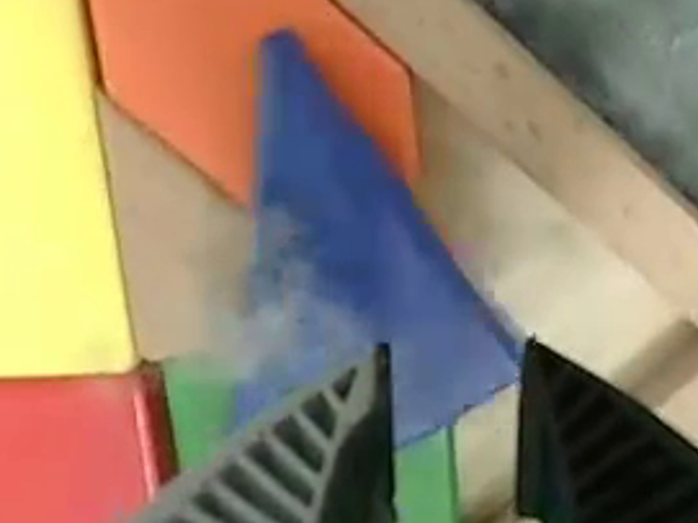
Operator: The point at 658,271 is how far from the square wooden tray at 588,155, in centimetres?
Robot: 1.8 cm
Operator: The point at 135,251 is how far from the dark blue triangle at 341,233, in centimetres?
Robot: 2.4 cm
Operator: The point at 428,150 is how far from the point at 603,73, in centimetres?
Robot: 2.2 cm
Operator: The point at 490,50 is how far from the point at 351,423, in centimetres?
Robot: 4.5 cm
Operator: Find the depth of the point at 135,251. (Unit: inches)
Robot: 5.6 in
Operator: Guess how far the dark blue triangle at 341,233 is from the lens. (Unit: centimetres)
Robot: 13.6 cm
